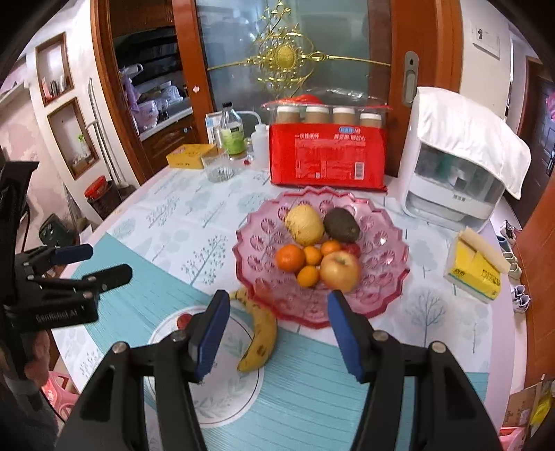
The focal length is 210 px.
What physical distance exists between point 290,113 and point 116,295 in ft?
1.859

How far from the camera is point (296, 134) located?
0.443 metres

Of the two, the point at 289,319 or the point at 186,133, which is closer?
the point at 289,319

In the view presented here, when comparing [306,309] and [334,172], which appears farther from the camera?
[334,172]

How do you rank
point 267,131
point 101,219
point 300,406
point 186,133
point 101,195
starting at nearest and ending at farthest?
point 300,406
point 267,131
point 101,195
point 101,219
point 186,133

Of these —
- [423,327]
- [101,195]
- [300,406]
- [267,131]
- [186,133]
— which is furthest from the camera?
[186,133]

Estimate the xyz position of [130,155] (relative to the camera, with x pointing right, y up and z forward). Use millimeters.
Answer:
(-996, 562, 1094)

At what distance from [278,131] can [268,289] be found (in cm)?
35.5

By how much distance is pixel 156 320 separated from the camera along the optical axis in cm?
31.4

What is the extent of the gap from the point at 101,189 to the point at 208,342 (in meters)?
1.597

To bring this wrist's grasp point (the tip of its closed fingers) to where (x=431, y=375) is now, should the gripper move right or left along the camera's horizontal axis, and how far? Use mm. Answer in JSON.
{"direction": "right", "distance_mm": 54}

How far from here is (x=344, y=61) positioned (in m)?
0.407

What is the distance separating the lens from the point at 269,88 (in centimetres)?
54.9

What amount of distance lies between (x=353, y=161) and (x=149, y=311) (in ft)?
1.760

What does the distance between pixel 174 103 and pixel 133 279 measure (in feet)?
5.287

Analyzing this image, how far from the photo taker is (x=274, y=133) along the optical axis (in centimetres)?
45.5

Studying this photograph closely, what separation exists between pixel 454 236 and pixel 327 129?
39.6 centimetres

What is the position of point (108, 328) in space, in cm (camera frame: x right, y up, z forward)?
(-34.3, -18.0, 29.6)

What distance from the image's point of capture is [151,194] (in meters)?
0.592

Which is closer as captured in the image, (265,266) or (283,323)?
(283,323)

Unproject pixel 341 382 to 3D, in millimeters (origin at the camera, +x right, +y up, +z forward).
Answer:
(87, -199, 235)

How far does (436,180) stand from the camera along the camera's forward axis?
331mm

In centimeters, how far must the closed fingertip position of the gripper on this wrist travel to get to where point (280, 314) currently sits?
12.8

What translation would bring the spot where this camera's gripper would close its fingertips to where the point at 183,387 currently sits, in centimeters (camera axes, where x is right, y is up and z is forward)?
(-3.2, -1.1, -7.9)

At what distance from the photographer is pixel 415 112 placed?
11.72 inches

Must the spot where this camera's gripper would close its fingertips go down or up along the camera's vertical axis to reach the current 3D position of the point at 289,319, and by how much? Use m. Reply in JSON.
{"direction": "down", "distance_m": 0.061}

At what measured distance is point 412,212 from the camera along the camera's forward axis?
0.422m
